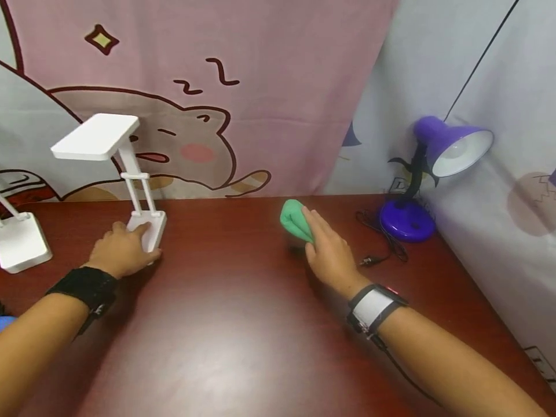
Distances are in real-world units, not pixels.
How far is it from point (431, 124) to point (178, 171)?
1.782 ft

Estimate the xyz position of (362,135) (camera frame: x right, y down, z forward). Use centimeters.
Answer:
(18.9, -17.9, 59.2)

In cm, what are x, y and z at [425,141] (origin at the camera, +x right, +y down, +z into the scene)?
(28.8, -14.3, 51.1)

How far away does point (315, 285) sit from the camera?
0.53 meters

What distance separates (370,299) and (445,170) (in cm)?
31.0

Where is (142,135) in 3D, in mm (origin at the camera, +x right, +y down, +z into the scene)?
(-263, -158, 534)

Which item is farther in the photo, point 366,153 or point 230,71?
point 366,153

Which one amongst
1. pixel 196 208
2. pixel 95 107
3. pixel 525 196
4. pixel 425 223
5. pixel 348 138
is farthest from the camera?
pixel 196 208

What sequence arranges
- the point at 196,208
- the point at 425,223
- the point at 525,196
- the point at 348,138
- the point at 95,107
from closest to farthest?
the point at 525,196
the point at 95,107
the point at 348,138
the point at 425,223
the point at 196,208

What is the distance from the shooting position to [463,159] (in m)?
0.49

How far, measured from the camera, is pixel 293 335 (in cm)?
44.7

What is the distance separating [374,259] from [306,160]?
293 mm

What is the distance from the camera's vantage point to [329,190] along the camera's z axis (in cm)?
72.7

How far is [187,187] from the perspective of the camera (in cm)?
66.9

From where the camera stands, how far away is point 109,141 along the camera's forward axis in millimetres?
384

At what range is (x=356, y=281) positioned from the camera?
40.2 centimetres

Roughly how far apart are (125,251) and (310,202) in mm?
474

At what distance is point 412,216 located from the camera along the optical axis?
67.4cm

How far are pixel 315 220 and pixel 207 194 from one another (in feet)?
1.08

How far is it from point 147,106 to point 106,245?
276mm

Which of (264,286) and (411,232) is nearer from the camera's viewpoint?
(264,286)

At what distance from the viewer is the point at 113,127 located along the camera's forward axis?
41.2cm

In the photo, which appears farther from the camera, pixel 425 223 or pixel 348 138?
pixel 425 223
